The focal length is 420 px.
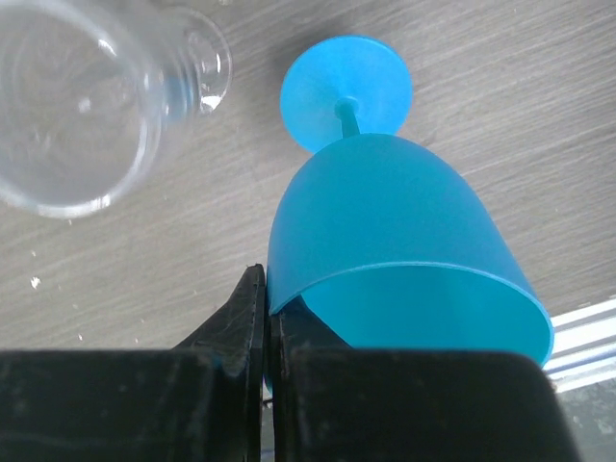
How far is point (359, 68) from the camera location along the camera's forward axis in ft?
0.739

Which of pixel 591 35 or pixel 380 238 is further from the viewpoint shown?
pixel 591 35

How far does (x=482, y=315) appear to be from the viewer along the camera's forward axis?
0.138 m

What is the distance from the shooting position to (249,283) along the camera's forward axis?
12.4 cm

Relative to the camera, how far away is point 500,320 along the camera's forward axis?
13.2 centimetres

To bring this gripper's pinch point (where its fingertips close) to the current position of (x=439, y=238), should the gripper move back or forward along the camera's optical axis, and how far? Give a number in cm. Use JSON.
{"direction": "back", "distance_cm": 4.6}

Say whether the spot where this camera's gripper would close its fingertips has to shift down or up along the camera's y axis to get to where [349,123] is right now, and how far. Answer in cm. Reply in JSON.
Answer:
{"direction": "up", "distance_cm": 7.3}

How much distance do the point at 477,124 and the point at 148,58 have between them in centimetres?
22.7

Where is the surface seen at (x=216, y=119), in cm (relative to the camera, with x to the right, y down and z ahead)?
(-6.4, -7.7, 28.4)

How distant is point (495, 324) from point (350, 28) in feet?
0.686

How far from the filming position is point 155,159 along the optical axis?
0.291m

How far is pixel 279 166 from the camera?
0.301 meters

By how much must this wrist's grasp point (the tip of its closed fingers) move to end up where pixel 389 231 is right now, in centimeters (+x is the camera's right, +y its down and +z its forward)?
(3.4, -1.7, -4.5)

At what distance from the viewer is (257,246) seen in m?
0.327

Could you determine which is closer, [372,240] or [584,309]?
[372,240]

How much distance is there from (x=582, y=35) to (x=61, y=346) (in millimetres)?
465

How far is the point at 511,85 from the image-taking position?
0.289 meters

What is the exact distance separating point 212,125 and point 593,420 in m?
0.454

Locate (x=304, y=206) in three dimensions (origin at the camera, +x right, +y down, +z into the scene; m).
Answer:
(-0.001, -0.007, 0.124)

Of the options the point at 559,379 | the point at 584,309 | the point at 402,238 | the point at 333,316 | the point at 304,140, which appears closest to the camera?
the point at 402,238

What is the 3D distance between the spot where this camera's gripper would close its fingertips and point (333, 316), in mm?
27

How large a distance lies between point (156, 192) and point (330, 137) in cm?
14.0

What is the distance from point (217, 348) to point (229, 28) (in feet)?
0.787

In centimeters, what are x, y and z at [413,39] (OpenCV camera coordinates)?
(6.7, -12.3, 27.2)

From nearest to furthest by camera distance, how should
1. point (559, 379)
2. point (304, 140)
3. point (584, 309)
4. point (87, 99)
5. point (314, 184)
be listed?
point (314, 184), point (304, 140), point (87, 99), point (584, 309), point (559, 379)

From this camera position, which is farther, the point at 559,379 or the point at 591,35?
the point at 559,379

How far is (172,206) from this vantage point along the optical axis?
0.308 metres
